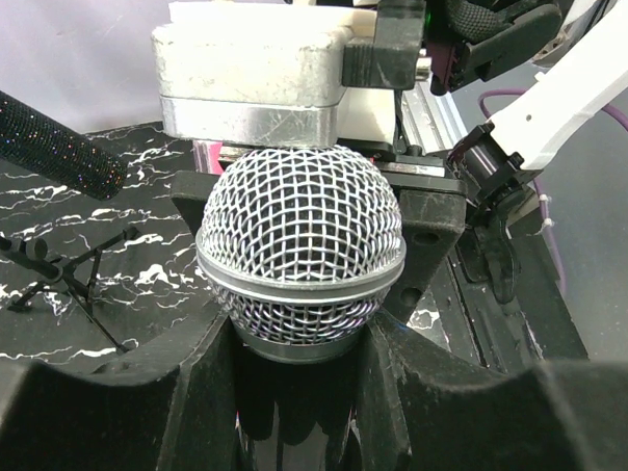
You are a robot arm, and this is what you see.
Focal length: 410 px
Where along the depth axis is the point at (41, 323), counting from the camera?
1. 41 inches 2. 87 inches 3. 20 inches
3
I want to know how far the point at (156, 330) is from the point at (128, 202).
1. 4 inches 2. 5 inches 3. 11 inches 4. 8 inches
4
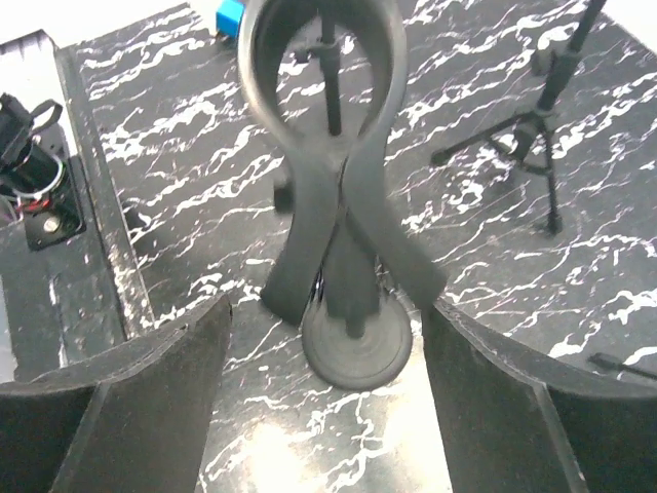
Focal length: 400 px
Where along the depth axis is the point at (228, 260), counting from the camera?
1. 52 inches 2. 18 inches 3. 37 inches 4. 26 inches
2
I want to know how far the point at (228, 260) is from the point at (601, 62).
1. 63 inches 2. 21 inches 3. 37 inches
2
